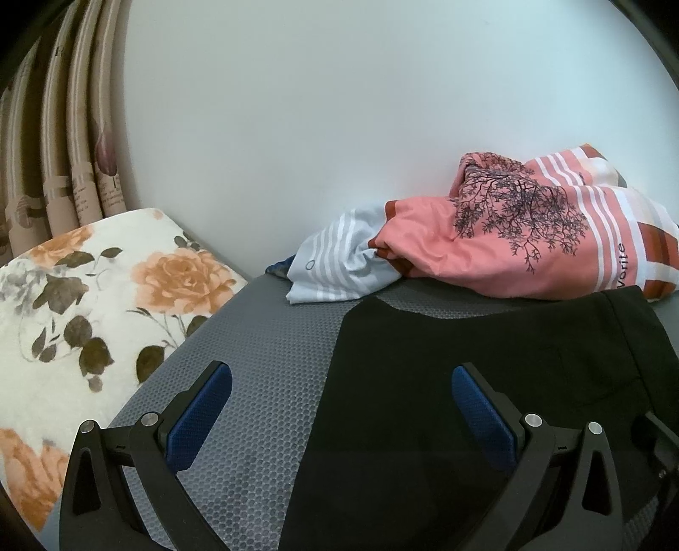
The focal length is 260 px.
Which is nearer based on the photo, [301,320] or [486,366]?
[486,366]

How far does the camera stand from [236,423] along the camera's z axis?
173 mm

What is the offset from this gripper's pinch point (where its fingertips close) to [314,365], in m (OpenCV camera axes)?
(-0.024, 0.034, 0.096)

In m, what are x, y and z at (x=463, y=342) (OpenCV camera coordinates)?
(0.103, 0.046, 0.201)

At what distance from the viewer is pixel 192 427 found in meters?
0.072

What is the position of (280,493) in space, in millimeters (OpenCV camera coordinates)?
(-37, 126, 121)

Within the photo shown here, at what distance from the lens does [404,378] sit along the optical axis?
0.613 feet

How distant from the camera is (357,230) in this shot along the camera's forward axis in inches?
12.62

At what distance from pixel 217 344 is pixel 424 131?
397 mm

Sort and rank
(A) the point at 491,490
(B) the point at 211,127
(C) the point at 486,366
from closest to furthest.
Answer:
1. (A) the point at 491,490
2. (C) the point at 486,366
3. (B) the point at 211,127

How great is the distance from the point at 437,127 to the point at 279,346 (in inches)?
14.30

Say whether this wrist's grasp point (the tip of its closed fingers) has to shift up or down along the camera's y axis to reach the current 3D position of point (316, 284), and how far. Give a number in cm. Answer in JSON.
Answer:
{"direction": "up", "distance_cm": 4.0}

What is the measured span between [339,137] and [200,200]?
0.997ft

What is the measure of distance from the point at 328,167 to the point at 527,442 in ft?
1.343

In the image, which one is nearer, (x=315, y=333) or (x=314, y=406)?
(x=314, y=406)

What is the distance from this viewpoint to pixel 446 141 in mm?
321

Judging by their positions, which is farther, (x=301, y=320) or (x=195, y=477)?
(x=301, y=320)

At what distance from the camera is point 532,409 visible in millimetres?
128

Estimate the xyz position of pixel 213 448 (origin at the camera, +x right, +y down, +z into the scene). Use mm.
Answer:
(-95, 119, 151)

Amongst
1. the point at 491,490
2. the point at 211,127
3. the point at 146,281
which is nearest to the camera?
the point at 491,490

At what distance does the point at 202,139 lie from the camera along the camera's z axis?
1.291 ft

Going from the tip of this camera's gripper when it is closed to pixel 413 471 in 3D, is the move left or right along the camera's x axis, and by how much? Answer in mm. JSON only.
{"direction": "right", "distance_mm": 42}

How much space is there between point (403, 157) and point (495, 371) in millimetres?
316

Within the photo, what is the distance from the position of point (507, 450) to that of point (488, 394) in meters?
0.028

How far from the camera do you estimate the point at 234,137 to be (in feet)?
1.258

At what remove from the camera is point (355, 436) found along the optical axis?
0.148 metres

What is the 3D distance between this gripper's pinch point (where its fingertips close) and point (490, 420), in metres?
0.079
